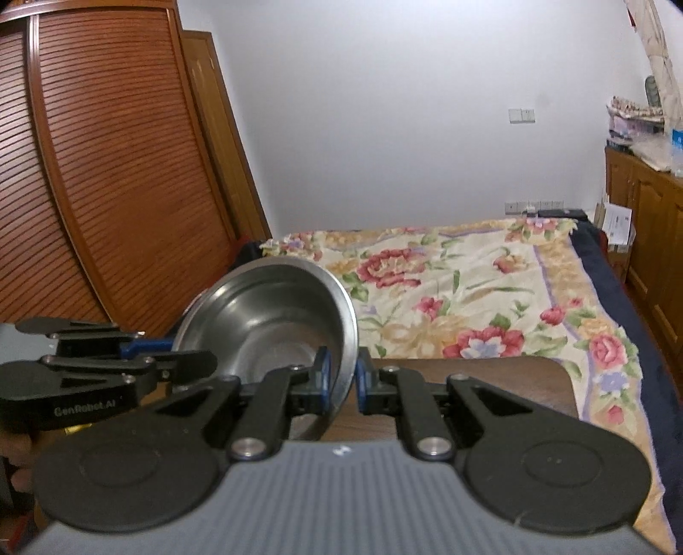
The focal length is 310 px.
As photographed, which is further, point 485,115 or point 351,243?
point 485,115

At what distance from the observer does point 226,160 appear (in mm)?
1937

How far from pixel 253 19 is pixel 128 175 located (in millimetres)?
1641

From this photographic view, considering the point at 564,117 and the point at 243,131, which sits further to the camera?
the point at 243,131

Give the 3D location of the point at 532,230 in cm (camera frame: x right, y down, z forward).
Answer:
(72.0, -18.9, 105.3)

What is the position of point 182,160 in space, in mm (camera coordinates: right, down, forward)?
(-642, -472, 1067)

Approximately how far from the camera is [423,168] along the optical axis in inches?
71.82

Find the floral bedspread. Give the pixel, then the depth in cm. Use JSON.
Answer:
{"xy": [470, 299], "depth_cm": 85.7}

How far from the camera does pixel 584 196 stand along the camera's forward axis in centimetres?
150.7

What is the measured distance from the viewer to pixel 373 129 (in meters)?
1.794

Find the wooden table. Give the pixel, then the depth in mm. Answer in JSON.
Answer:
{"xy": [526, 381], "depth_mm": 281}

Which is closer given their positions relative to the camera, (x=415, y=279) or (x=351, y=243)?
(x=415, y=279)

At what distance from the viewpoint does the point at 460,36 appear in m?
1.317

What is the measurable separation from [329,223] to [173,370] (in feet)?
7.007

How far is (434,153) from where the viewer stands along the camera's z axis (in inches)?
69.11

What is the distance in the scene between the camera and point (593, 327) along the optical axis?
1.960 feet

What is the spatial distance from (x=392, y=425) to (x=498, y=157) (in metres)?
1.815

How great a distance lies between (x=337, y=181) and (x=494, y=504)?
213.6 centimetres

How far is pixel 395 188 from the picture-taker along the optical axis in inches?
76.79
